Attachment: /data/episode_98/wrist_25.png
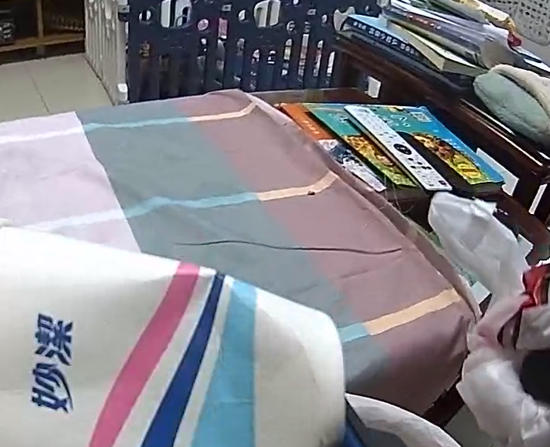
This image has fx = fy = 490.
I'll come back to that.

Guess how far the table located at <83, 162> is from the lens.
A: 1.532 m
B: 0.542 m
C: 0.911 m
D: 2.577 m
B
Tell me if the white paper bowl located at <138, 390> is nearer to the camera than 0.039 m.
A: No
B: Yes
A
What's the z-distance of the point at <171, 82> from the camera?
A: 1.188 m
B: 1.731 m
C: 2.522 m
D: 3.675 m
B
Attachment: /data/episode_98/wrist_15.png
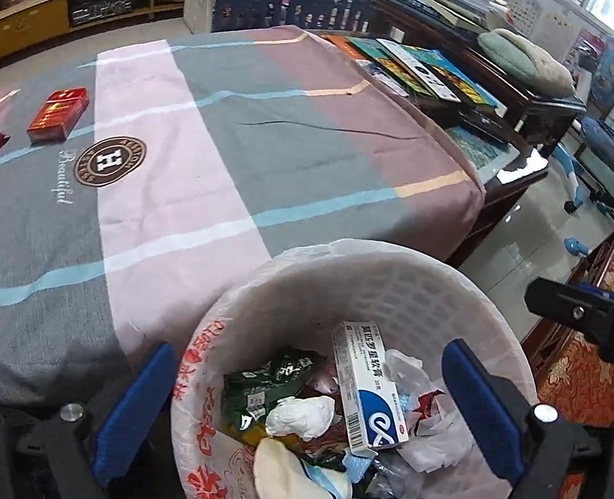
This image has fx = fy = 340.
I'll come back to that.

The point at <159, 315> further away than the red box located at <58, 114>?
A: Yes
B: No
B
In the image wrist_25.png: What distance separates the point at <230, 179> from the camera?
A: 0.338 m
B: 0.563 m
B
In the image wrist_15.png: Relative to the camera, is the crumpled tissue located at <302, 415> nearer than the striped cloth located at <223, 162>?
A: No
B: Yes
B
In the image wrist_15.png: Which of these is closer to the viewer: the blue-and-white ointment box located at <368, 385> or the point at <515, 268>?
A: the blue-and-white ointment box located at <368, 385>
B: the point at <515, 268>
A
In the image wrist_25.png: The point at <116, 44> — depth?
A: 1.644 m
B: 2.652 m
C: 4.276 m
A
